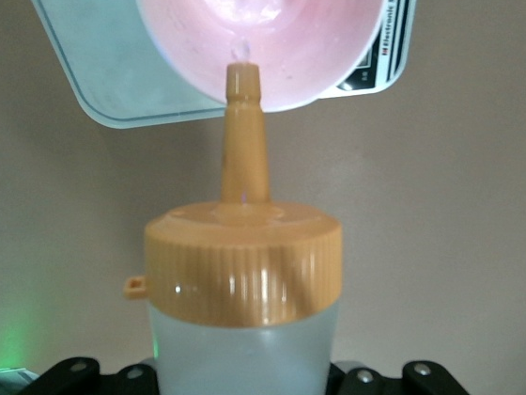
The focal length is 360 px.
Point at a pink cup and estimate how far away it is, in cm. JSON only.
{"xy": [306, 31], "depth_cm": 18.1}
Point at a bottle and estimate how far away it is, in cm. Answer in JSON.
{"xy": [239, 283], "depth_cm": 7.2}
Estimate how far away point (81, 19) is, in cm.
17.9
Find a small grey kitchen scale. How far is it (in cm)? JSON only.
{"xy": [125, 86], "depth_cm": 20.3}
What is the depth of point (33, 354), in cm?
42.8
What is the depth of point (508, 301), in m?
0.48
